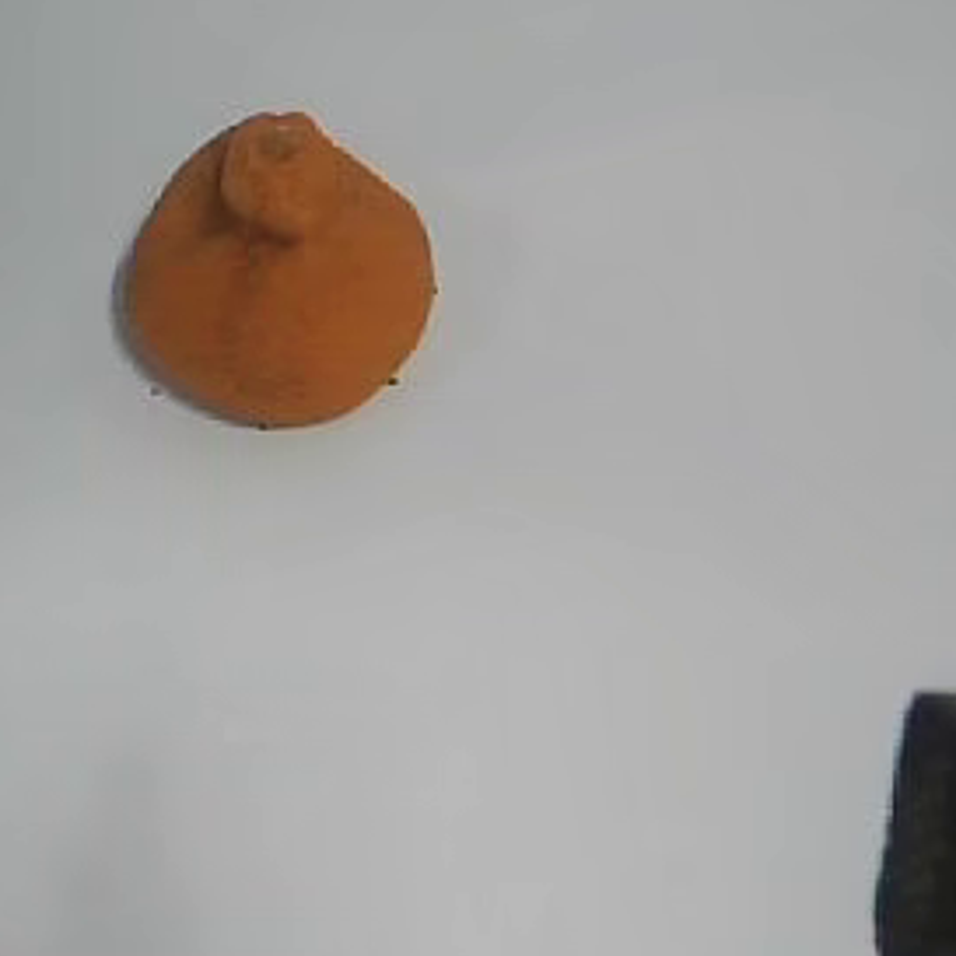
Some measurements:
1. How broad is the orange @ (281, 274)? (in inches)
I'd put it at 3 inches.
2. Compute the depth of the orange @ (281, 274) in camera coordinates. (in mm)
About 447 millimetres.
